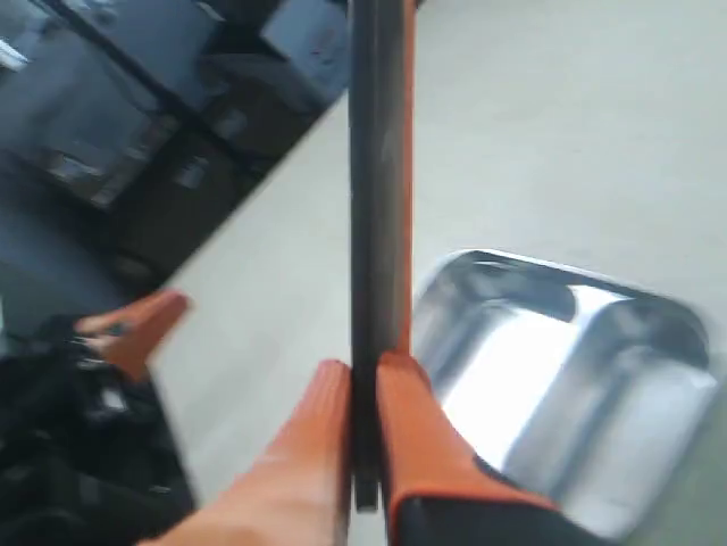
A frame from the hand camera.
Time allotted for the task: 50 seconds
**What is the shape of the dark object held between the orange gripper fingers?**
Long, straight and narrow.

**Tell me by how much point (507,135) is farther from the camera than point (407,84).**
How much farther point (507,135) is than point (407,84) from the camera: 50.9cm.

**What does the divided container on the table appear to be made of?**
It appears to be made of shiny metal.

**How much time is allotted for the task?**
50 seconds.

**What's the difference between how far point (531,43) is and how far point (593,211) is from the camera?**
How much farther point (531,43) is than point (593,211) from the camera: 21.4cm.

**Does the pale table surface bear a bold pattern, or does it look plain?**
The table surface looks plain, with no bold pattern visible.

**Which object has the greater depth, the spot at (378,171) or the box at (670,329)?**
Comparing how far the spot at (378,171) and the box at (670,329) are from the camera, the farther is the box.

